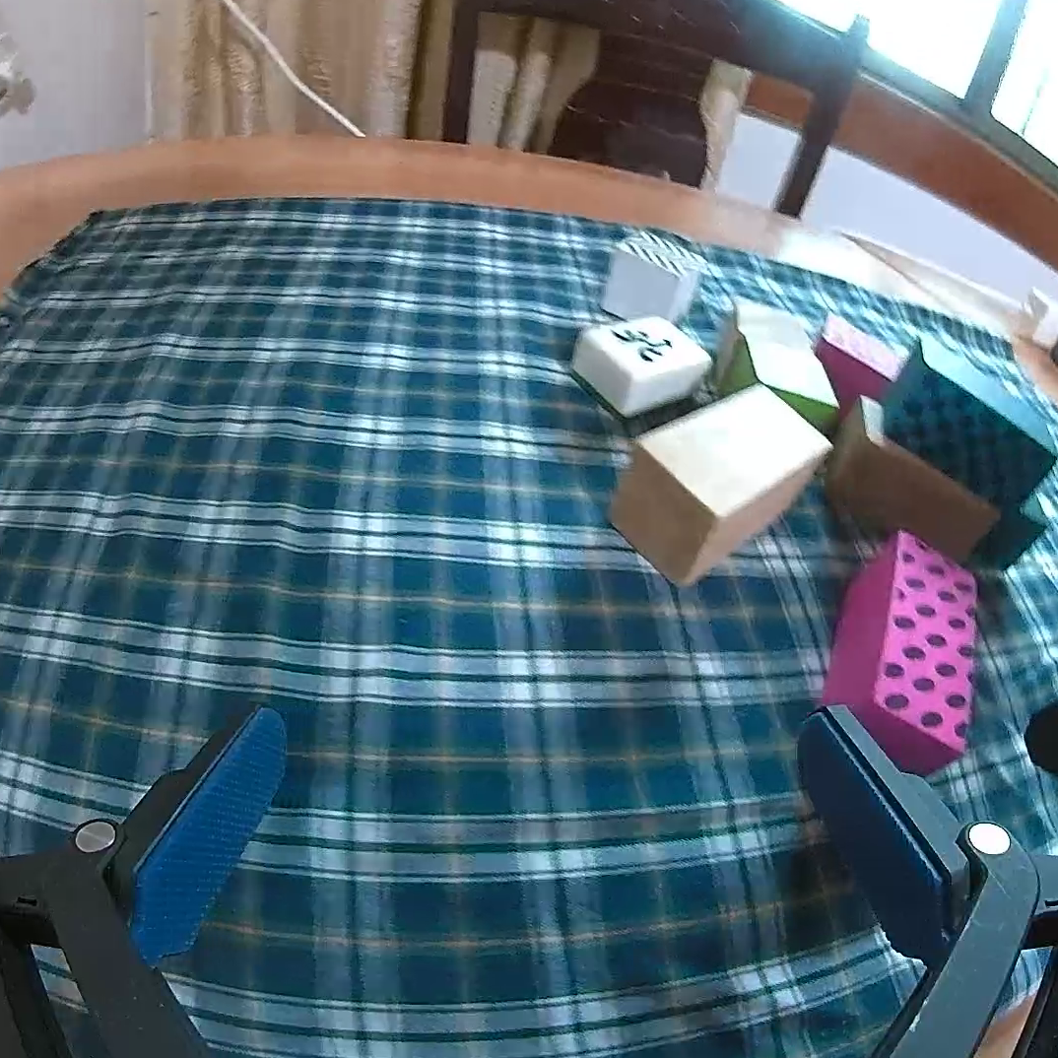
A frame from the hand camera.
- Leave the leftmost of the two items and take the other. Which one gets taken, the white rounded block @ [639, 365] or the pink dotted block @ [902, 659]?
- The pink dotted block
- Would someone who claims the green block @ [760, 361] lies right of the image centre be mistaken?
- No
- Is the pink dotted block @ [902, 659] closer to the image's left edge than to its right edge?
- No
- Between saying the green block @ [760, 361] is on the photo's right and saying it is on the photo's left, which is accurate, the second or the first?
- The first
